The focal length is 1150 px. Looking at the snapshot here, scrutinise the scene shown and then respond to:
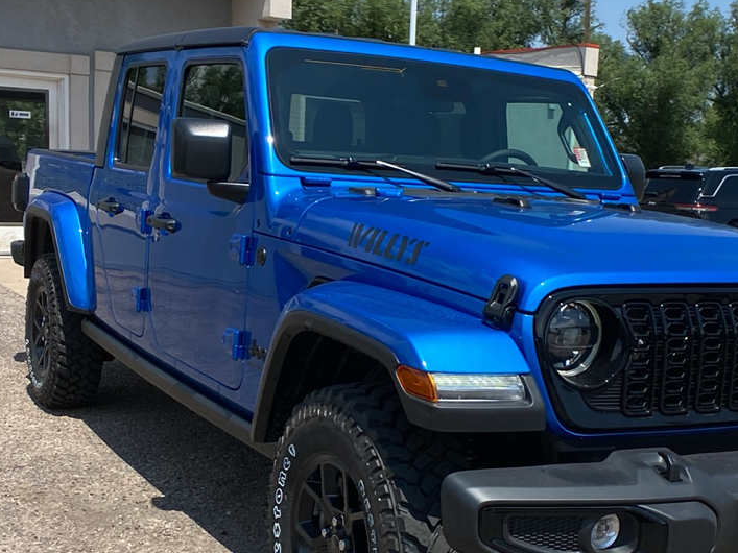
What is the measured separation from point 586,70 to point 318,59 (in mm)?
14930

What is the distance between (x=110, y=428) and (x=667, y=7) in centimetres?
6147

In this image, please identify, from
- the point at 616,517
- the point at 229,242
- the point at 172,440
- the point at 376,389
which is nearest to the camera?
the point at 616,517

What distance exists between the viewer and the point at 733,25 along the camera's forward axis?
207 feet

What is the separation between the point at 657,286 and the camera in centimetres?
299

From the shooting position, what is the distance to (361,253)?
353 cm

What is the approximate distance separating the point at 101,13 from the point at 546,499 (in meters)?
12.8

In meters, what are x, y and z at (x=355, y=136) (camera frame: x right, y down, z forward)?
(-0.04, -0.52, 4.31)

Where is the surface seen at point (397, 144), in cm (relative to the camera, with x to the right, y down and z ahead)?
(11, -49, 435)

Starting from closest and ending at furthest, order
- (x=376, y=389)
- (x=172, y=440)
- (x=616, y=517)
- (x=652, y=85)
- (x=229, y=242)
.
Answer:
1. (x=616, y=517)
2. (x=376, y=389)
3. (x=229, y=242)
4. (x=172, y=440)
5. (x=652, y=85)

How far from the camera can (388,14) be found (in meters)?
42.7

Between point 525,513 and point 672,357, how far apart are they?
662 mm

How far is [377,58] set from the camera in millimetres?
4498

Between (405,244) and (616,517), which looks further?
(405,244)

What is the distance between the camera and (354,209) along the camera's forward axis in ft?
12.3

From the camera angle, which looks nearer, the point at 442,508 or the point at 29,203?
the point at 442,508

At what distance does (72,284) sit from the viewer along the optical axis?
5.91m

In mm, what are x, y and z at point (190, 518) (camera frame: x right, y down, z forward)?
(-737, 1008, 4838)

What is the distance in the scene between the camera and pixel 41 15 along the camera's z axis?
1407cm

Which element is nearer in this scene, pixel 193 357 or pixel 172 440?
pixel 193 357

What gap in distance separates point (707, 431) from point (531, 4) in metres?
73.1

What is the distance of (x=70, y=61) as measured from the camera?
1423 cm

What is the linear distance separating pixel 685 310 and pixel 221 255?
1.94 metres
